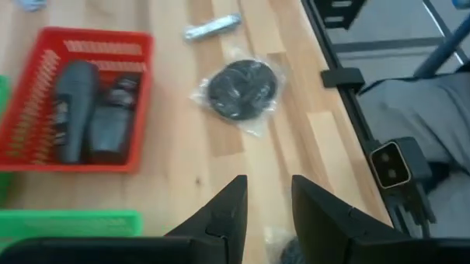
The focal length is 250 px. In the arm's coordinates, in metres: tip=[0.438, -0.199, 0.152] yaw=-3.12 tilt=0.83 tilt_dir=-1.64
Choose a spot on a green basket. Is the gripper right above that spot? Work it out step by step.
Green basket: pixel (25, 224)
Spot straight below the gripper: (246, 233)
Error right in the picture ≈ -0.179 m
Error up in the picture ≈ -0.001 m
Picture right, in the arm's axes = (cos(yaw), sin(yaw)) = (cos(-3.12), sin(-3.12)) = (-1.000, -0.022)
Picture up, in the arm's axes = (-sin(yaw), cos(yaw)) = (0.022, -1.000)
Move = error right * picture right + error up * picture up = -0.179 * (-1.000, -0.022) + (-0.001) * (0.022, -1.000) = (0.179, 0.005) m
Goal = tip + move = (0.438, -0.199) + (0.179, 0.005) = (0.617, -0.194) m
Length of the move = sqrt(0.179^2 + 0.005^2) = 0.179 m
Lined up (within 0.02 m)? 0.179 >= 0.02, so no
